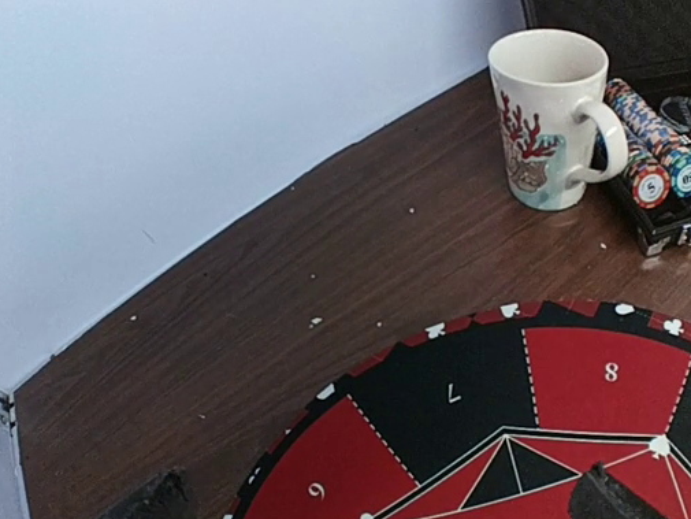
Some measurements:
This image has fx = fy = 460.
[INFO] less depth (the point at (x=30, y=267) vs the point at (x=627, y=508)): The point at (x=627, y=508).
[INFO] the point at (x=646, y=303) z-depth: 0.302 m.
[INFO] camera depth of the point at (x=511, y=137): 0.349 m.
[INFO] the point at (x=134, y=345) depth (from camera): 0.431 m.
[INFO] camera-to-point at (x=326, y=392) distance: 0.340 m.
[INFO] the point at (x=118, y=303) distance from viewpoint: 0.479 m.
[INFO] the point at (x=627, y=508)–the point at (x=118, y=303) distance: 0.517 m.
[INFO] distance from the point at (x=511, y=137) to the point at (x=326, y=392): 0.249 m.
